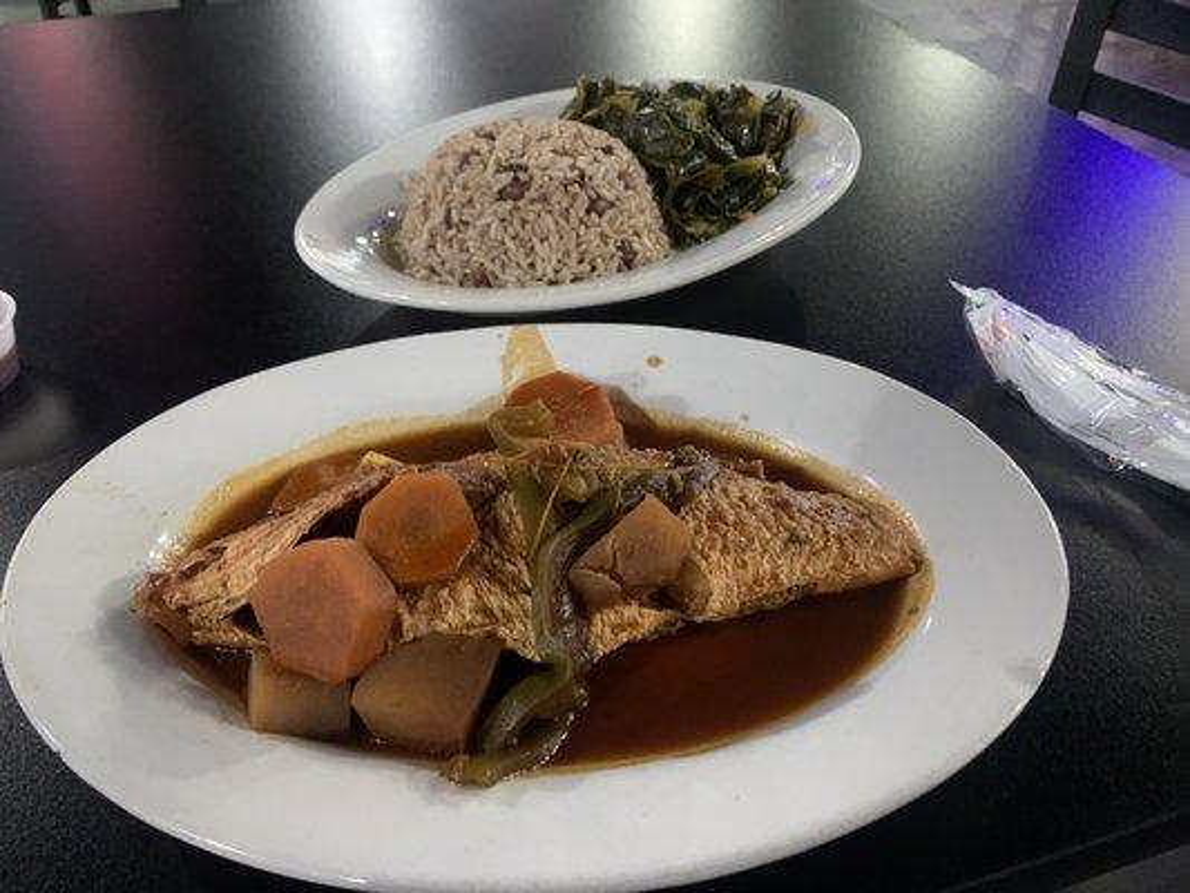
Input: Would the dark leafy greens at x=697, y=146 be more than 50 cm from the camera in this shot? Format: JSON
Output: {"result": true}
Input: Tell me if the carrot slice at x=324, y=608 is nearer to the camera than 80 cm. Format: JSON
Output: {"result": true}
Input: how far away is pixel x=1019, y=260 from the camera in this shot
Report lengths in centimetres. Format: JSON
Output: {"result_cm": 73.4}
Input: At what distance from the camera does pixel x=699, y=688 appear in centimetres? Format: JSON
Output: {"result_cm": 51.3}
Input: Tell me the distance from the camera to pixel x=1066, y=456. Report lengths in centimetres. Format: JSON
Output: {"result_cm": 60.0}
Input: What distance is pixel x=114, y=239 from the camera at in centimetres? Format: JSON
Output: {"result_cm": 77.4}
